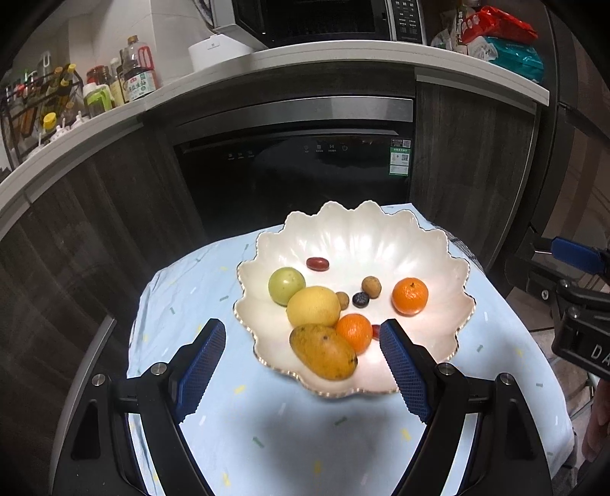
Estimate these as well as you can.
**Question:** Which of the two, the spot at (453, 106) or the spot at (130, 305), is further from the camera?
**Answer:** the spot at (130, 305)

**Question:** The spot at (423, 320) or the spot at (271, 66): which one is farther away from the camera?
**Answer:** the spot at (271, 66)

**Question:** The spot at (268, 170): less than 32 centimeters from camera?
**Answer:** no

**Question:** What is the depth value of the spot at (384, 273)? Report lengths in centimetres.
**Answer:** 32.9 centimeters

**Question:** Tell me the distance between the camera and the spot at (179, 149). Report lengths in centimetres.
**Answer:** 51.2 centimeters

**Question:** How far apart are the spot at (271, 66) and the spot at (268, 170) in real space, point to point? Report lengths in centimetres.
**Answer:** 24.9 centimeters

